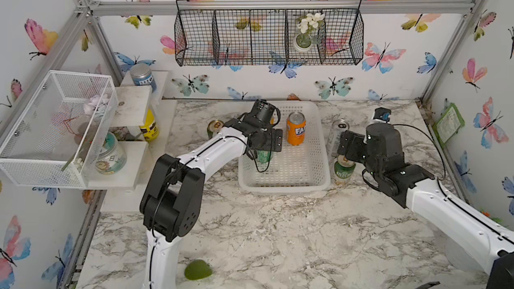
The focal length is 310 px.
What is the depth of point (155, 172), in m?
0.555
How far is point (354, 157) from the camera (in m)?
0.777
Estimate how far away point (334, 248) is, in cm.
87.0
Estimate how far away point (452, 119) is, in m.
1.101
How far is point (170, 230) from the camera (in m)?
0.544
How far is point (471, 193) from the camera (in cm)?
101.2
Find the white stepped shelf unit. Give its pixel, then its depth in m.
(157, 100), 1.021 m
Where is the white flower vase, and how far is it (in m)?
(309, 26), 0.909 m
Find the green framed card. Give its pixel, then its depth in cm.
(451, 120), 110.3 cm
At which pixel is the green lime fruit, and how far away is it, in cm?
(200, 267), 82.1 cm
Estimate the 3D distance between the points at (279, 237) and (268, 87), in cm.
56.9
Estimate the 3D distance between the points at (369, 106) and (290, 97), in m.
0.309
